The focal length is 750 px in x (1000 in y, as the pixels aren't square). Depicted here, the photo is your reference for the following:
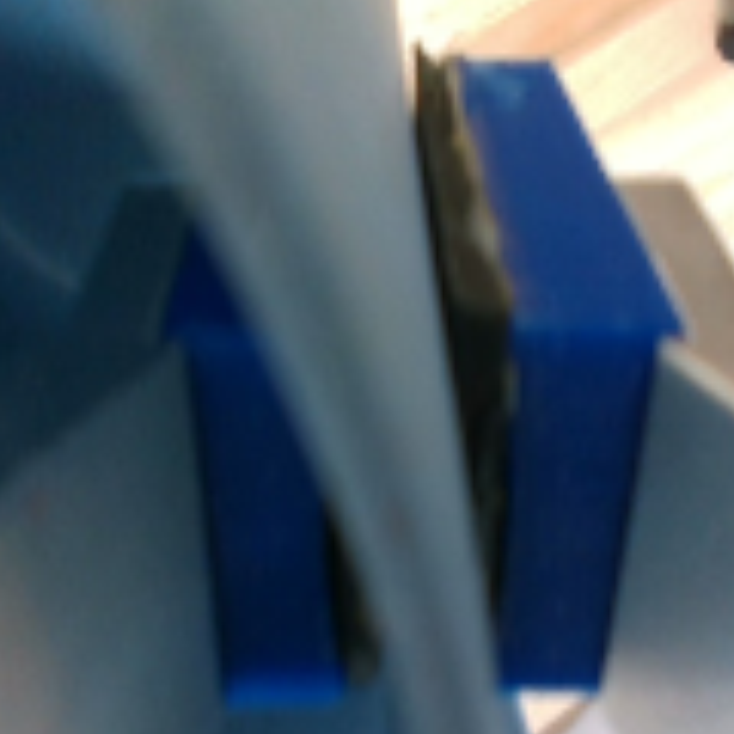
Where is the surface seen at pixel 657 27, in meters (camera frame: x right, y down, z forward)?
(0.173, -0.151, 0.453)

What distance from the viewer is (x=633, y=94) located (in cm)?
45.8

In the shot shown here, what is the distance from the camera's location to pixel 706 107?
486 millimetres

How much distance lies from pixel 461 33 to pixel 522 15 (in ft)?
0.127

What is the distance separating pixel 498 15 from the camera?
404 millimetres

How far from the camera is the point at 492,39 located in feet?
1.334

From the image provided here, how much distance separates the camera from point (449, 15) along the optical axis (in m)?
0.392

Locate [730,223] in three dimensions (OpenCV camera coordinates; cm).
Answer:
(24.9, -7.4, 52.2)

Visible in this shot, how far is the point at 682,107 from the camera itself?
0.477 metres

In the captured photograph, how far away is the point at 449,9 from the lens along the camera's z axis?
1.282 ft

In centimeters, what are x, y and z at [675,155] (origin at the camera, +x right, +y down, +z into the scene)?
(19.7, -10.1, 48.5)

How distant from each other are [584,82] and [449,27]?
0.313 ft

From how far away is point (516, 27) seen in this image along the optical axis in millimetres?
411

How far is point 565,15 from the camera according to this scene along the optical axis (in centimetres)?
42.3
